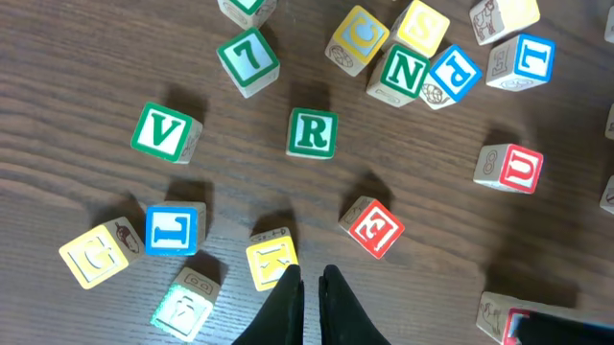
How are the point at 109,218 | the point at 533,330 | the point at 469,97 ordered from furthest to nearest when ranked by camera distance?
1. the point at 469,97
2. the point at 109,218
3. the point at 533,330

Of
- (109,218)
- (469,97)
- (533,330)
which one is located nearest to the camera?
(533,330)

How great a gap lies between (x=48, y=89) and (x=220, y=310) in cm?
19.4

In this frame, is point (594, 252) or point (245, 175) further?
point (594, 252)

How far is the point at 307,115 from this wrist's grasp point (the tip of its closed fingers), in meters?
0.128

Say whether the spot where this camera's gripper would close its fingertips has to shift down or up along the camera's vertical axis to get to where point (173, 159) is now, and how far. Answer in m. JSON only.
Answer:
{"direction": "up", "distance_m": 0.042}

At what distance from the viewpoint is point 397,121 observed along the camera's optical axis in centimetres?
24.1

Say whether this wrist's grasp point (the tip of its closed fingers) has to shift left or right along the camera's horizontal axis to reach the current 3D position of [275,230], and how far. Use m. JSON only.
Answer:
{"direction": "left", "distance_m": 0.023}

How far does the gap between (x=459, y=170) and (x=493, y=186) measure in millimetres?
28

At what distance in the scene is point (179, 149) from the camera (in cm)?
19.1

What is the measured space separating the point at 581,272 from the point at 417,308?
0.494 ft

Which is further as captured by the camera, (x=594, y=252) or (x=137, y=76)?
(x=594, y=252)

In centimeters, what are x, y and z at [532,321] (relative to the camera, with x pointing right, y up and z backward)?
(14.0, -9.4, -19.4)

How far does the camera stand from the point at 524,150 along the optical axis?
222 millimetres

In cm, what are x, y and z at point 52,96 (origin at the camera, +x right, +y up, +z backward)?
(-17.4, 5.2, -20.9)

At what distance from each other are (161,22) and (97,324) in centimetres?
21.6

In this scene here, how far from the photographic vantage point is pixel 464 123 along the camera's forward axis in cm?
24.8

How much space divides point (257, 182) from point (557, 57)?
269 millimetres

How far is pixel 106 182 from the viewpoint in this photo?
21.4cm

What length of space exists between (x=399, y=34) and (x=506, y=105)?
0.116 m

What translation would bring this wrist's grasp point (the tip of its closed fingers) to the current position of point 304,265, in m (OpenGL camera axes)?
(-0.003, -0.036, -0.138)

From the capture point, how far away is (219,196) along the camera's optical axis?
0.225 meters

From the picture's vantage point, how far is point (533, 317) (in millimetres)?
198

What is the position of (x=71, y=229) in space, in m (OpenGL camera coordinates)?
(-0.163, -0.039, -0.212)

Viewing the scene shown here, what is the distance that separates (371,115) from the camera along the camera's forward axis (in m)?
0.238

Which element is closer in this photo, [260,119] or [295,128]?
[295,128]

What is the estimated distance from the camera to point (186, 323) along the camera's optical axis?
7.65 inches
